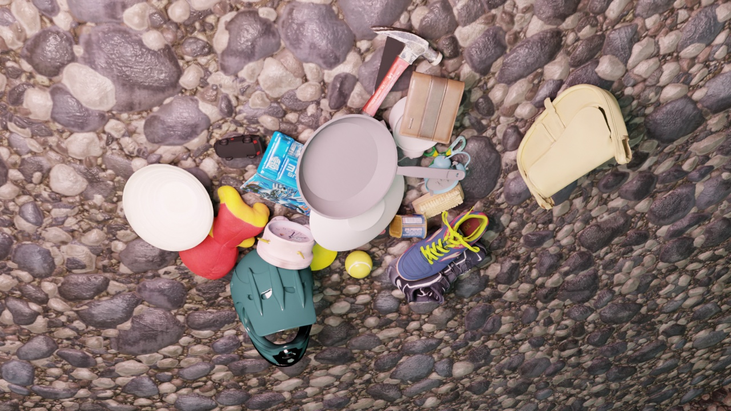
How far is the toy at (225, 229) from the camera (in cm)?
109.1
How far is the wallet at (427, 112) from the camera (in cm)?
95.9
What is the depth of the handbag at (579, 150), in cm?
106.7
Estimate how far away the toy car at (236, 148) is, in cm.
98.9
